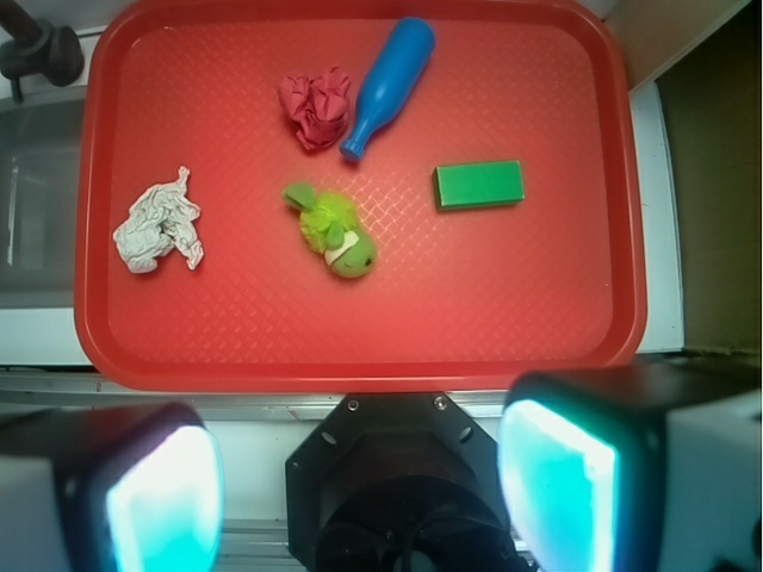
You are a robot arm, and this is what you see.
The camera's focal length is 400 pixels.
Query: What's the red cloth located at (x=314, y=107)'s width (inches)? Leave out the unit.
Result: 1.7
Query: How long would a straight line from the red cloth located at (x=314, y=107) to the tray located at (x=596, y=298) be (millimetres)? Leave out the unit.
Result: 248
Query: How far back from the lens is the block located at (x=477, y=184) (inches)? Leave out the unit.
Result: 11.0
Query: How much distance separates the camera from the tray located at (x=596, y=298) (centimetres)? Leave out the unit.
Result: 29.0
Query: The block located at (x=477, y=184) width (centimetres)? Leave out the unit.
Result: 3.2
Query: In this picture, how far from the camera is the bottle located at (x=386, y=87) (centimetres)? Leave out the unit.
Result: 26.8
